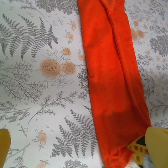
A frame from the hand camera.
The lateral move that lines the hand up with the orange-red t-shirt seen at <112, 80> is 86mm right.
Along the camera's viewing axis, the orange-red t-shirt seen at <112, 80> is 324mm out.
